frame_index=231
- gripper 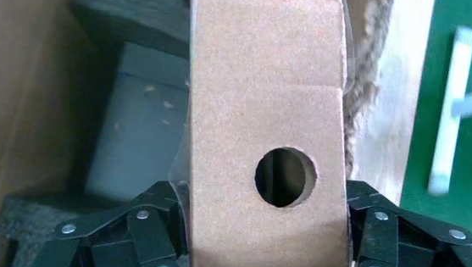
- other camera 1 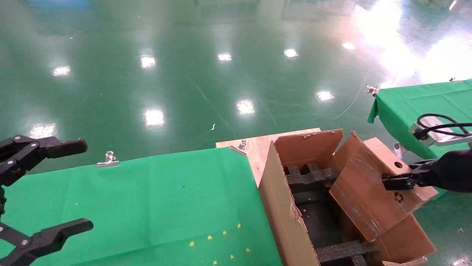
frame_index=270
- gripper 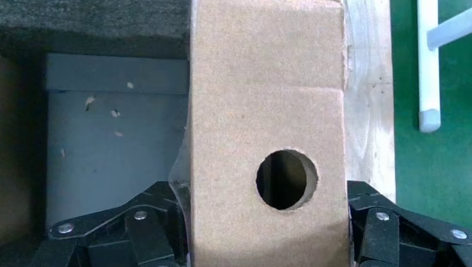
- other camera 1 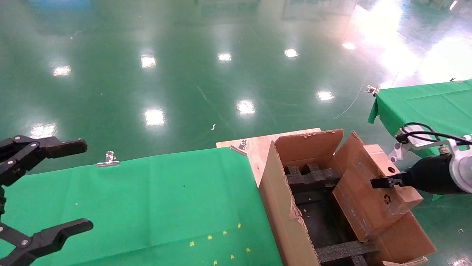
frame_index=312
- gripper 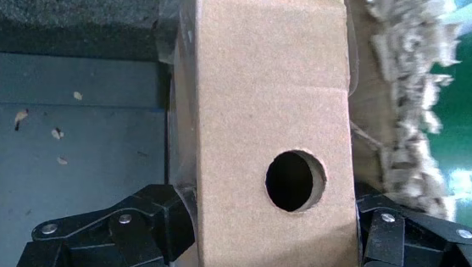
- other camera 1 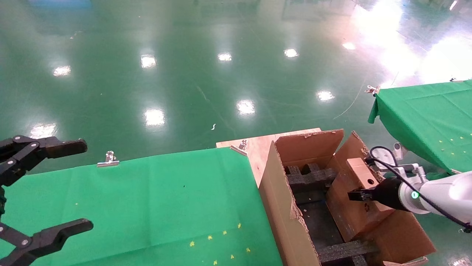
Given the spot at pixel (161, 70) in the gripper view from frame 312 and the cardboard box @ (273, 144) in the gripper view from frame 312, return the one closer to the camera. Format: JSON {"estimate": "cardboard box @ (273, 144) in the gripper view from frame 312"}
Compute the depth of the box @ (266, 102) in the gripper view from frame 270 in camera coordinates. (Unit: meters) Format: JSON {"estimate_m": 0.118}
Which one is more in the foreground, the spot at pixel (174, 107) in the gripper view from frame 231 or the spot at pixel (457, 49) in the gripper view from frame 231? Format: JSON {"estimate": "spot at pixel (174, 107) in the gripper view from frame 231"}
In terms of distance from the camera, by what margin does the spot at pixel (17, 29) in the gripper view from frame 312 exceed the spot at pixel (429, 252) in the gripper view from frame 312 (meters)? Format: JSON {"estimate_m": 0.153}
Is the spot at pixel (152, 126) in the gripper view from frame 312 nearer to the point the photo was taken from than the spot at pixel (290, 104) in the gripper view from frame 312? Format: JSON {"estimate": false}
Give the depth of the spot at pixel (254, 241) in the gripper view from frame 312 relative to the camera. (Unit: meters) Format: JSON {"estimate_m": 0.109}
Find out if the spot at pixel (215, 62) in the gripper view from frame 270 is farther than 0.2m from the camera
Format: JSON {"estimate": false}
